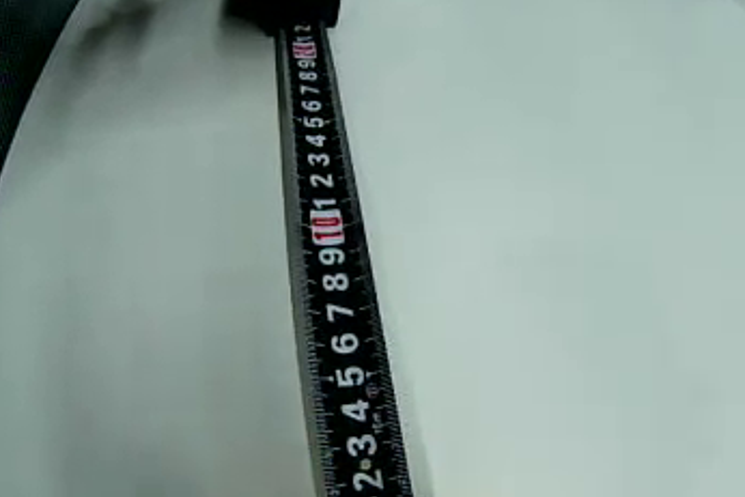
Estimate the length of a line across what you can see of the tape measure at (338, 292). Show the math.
Actual size ≈ 2.3 cm
Edges: (294, 300), (372, 286)
Apparent size = √((372 − 294)² + (300 − 286)²) = 79 px
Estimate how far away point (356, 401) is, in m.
0.118
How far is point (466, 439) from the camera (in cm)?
13.4
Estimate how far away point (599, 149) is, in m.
0.172
